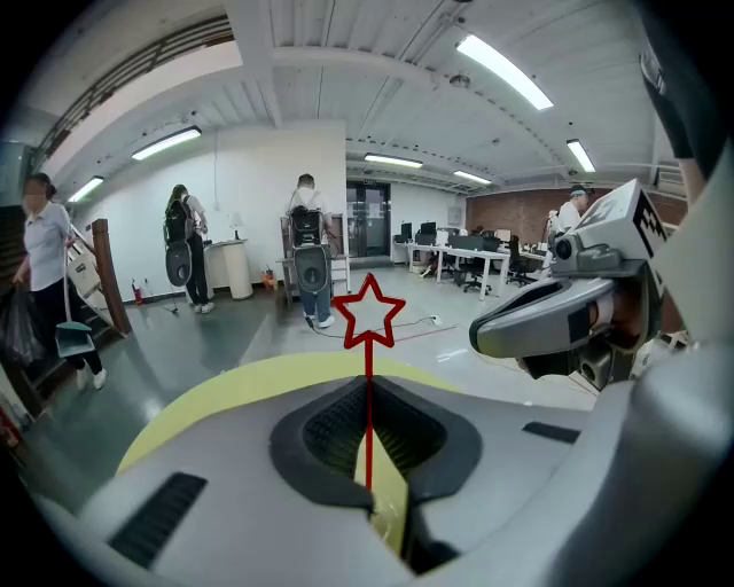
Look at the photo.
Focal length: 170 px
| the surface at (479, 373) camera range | 1.13 m |
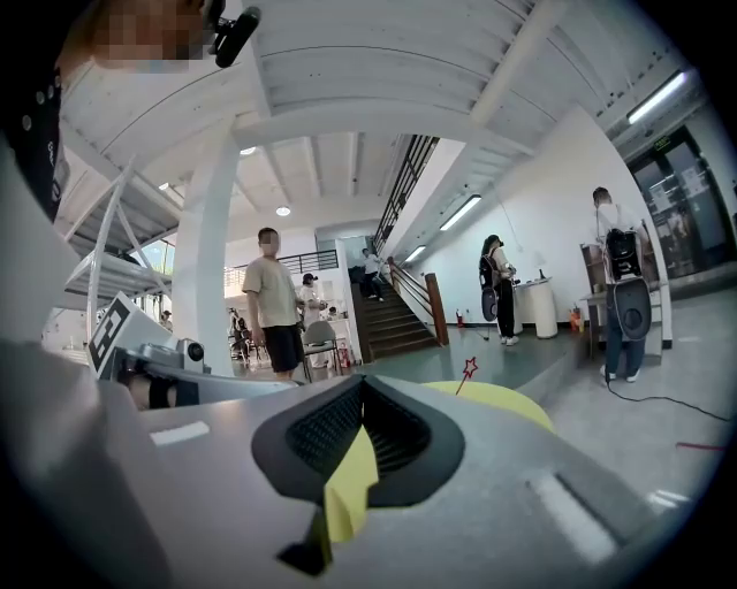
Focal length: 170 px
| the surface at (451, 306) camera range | 4.25 m |
